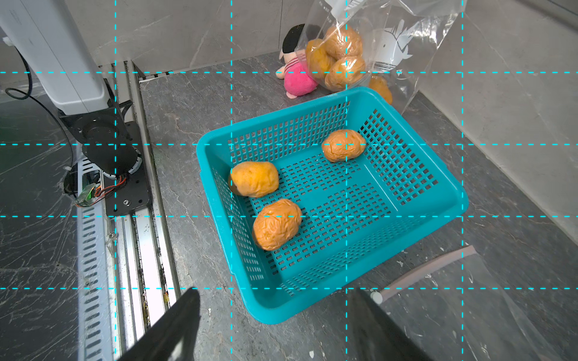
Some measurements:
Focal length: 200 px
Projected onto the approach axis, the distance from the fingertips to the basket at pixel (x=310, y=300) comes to 82 mm.
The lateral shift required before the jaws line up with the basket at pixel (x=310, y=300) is 33 mm to the right.
